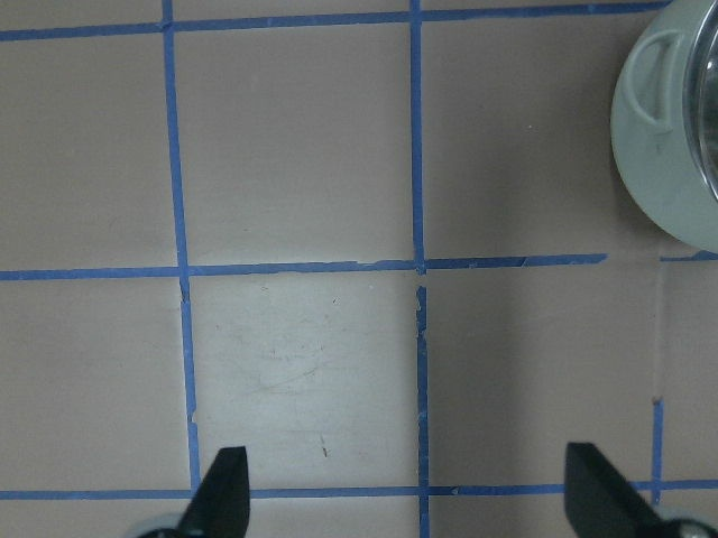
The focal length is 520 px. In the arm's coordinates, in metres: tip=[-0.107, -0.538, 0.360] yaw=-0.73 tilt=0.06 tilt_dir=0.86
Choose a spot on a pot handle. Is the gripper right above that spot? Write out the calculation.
Pot handle: at (659, 122)
Spot straight below the gripper: (377, 306)
Offset right in the image ≈ 0.209 m
Offset up in the image ≈ 0.149 m
Image right, in the arm's axes = (cos(yaw), sin(yaw)) = (cos(-0.73), sin(-0.73)) = (0.745, -0.667)
Image up, in the arm's axes = (-sin(yaw), cos(yaw)) = (0.667, 0.745)
Move = offset right · image right + offset up · image up = 0.209 · (0.745, -0.667) + 0.149 · (0.667, 0.745) = (0.255, -0.028) m
Goal = tip + move = (-0.107, -0.538) + (0.255, -0.028) = (0.148, -0.566) m
Length of the move = √(0.255² + (-0.028)²) = 0.257 m
Lined up (within 0.02 m)? 0.257 ≥ 0.02, so no
